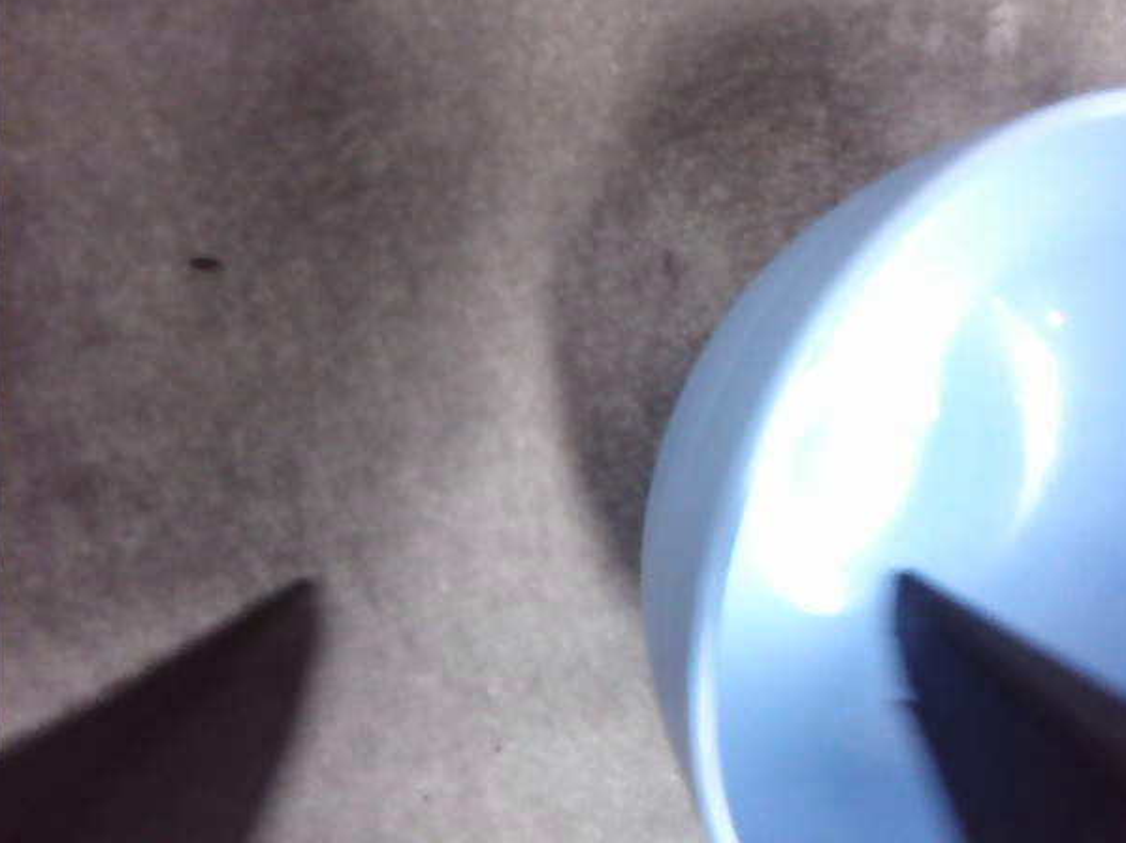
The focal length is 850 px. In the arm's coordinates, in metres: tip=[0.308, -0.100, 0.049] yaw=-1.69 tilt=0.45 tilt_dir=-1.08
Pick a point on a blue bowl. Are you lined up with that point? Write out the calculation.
Blue bowl: pixel (946, 390)
Going straight down, the gripper lands at: (614, 597)
Error right in the image ≈ 0.072 m
Error up in the image ≈ 0.026 m
Image right, in the arm's axes = (cos(yaw), sin(yaw)) = (cos(-1.69), sin(-1.69)) = (-0.119, -0.993)
Image up, in the arm's axes = (-sin(yaw), cos(yaw)) = (0.993, -0.119)
Move = error right × image right + error up × image up = 0.072 × (-0.119, -0.993) + 0.026 × (0.993, -0.119) = (0.017, -0.075) m
New position = tip + move = (0.308, -0.100) + (0.017, -0.075) = (0.325, -0.175) m
Length of the move = √(0.017² + (-0.075)²) = 0.077 m
Lined up (within 0.02 m)? 0.077 ≥ 0.02, so no
